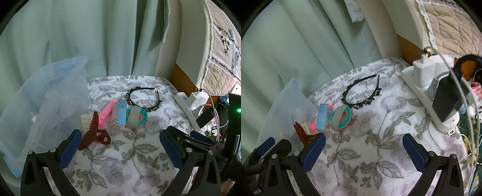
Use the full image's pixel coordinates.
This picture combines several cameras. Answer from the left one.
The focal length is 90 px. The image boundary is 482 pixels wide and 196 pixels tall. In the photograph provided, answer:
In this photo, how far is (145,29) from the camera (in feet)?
0.858

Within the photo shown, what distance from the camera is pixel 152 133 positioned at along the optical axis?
242 mm

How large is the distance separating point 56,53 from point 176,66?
22.41 inches

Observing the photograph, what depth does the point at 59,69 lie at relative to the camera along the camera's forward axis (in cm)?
25.6

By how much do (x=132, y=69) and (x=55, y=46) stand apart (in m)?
0.384

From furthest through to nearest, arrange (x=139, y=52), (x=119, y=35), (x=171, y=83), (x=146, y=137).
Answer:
(x=171, y=83) → (x=139, y=52) → (x=119, y=35) → (x=146, y=137)

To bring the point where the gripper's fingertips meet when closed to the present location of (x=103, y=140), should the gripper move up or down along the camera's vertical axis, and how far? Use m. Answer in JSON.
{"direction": "down", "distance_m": 0.063}

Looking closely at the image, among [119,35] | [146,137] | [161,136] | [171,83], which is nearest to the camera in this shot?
[161,136]

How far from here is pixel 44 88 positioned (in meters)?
0.262

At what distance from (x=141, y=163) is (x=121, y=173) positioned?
0.054 m

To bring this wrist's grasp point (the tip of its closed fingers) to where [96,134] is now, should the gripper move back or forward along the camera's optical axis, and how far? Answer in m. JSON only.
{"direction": "forward", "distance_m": 0.064}

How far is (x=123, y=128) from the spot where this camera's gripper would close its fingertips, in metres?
0.134

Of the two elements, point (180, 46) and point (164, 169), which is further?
point (180, 46)

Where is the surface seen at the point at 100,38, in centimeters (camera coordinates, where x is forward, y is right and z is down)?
(31.0, -8.4, -26.9)

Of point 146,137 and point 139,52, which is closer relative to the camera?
point 146,137

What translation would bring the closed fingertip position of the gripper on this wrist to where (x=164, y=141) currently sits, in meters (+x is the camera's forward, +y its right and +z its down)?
(-0.040, 0.051, 0.010)

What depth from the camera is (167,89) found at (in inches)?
15.29

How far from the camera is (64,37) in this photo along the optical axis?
0.246 meters

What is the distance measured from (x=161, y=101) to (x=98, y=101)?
0.234 metres

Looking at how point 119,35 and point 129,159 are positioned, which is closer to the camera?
point 129,159

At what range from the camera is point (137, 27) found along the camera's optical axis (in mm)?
266

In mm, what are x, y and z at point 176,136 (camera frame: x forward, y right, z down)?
(116, 87, 51)

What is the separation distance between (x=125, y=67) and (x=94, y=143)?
1.111ft

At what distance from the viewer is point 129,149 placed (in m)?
0.214

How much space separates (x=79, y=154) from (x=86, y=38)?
40.0 centimetres

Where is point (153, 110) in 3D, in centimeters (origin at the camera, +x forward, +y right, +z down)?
(30.2, 11.5, 2.6)

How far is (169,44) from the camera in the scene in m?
0.324
